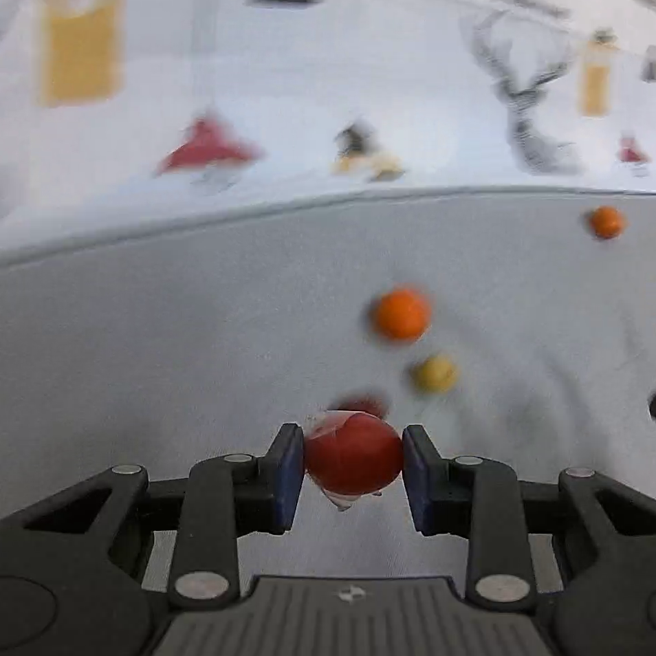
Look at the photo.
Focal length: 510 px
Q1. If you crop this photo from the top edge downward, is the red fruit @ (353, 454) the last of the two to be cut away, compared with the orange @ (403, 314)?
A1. yes

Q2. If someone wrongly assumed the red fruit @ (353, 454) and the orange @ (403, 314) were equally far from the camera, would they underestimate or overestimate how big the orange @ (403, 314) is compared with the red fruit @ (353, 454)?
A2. underestimate

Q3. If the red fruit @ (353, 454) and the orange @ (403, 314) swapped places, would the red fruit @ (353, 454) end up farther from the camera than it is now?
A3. yes

